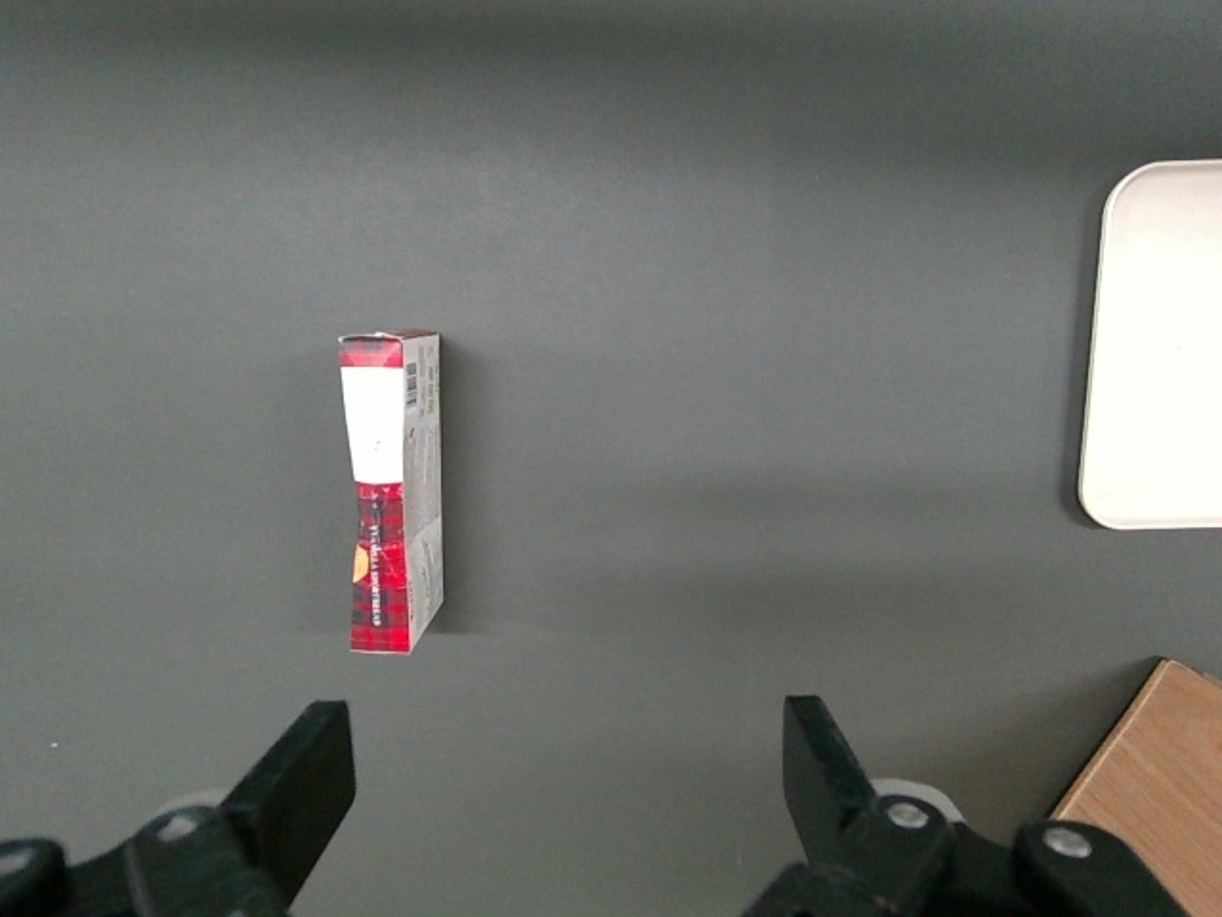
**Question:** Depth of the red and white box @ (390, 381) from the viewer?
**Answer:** The red and white box @ (390, 381) sits about 0.436 m away.

